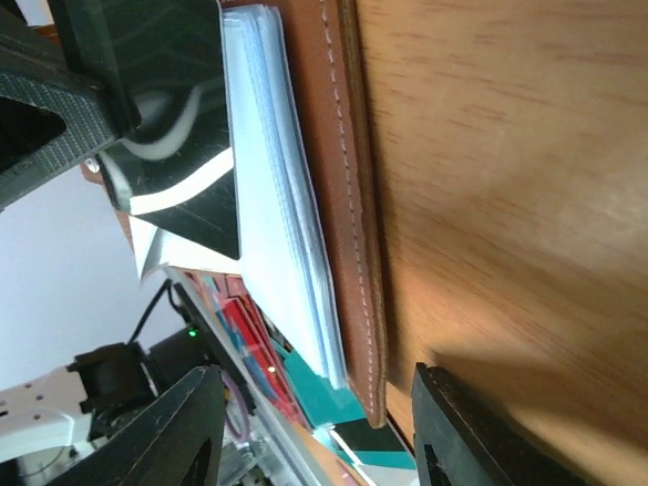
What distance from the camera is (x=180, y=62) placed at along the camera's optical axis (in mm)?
100

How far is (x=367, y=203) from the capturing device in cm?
8.0

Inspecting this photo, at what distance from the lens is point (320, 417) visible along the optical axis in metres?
0.21

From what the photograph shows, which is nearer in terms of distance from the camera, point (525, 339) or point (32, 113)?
point (525, 339)

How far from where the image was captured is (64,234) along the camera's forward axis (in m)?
0.67

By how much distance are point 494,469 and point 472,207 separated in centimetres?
3.6

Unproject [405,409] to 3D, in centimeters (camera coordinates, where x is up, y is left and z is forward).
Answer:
(-4.5, -2.2, 11.8)

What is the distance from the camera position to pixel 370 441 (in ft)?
0.52

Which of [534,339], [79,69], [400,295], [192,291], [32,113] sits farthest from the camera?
[192,291]

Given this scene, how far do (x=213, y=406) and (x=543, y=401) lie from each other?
0.212 ft

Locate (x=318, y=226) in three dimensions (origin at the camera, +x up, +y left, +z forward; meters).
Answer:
(0.004, 0.001, 0.093)

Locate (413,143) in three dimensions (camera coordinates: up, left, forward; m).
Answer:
(0.015, -0.014, 0.067)

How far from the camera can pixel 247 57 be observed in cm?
7.9

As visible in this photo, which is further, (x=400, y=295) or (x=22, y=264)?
(x=22, y=264)

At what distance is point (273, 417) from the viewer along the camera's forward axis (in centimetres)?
38.9

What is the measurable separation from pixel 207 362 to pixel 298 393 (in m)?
0.29

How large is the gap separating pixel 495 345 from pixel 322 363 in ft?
0.17

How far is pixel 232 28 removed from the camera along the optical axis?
81 mm

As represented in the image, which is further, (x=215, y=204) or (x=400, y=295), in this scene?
(x=215, y=204)

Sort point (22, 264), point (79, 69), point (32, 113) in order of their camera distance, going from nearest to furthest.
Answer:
point (79, 69) → point (32, 113) → point (22, 264)

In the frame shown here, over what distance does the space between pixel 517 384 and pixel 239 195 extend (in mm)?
74

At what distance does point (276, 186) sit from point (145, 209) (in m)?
0.07

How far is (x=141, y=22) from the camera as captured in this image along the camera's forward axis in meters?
0.10
